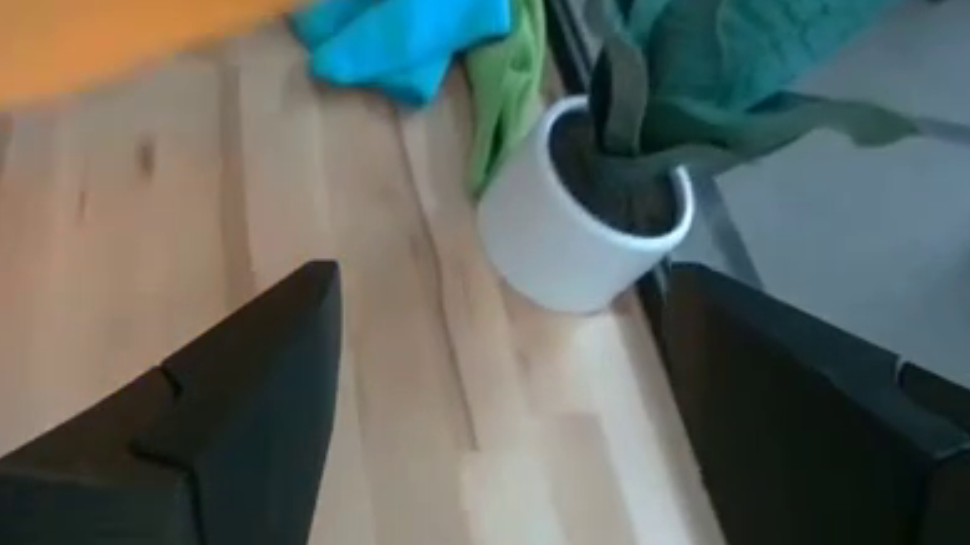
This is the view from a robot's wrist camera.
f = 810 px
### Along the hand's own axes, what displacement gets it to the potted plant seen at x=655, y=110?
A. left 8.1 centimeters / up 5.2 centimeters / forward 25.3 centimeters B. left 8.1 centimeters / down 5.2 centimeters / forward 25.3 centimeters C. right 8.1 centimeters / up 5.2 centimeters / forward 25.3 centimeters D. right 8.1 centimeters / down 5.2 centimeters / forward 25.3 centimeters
D

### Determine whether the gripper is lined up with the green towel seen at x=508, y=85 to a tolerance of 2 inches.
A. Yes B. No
B

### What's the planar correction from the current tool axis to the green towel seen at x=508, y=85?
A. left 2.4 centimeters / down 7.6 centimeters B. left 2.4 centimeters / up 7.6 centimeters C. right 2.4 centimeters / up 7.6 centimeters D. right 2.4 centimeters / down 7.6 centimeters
D

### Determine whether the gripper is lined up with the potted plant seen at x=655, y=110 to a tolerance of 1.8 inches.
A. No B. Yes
A

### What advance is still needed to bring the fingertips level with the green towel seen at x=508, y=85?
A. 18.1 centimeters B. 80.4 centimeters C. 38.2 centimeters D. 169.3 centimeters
C

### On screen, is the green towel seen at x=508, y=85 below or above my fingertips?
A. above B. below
A

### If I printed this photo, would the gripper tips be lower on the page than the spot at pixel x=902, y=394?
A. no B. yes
A

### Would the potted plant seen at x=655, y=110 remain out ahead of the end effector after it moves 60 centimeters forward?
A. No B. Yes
A

